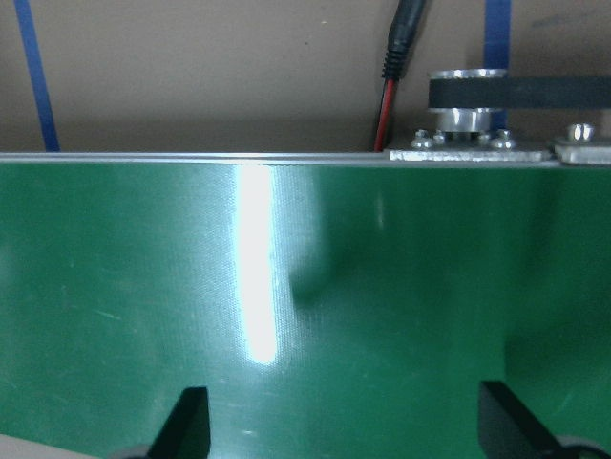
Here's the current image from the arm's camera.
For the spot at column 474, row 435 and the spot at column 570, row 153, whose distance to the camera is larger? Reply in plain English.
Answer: The spot at column 474, row 435, it's more distant.
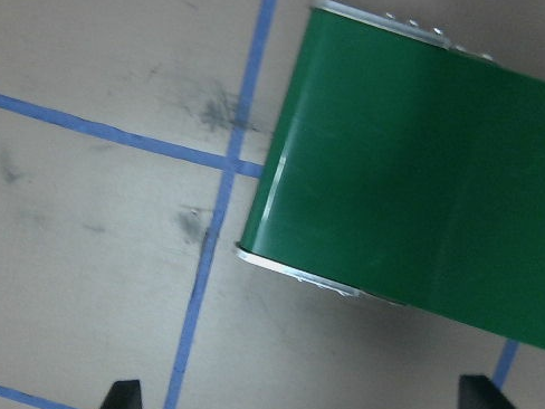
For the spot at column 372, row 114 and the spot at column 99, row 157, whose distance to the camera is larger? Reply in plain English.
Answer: The spot at column 99, row 157, it's more distant.
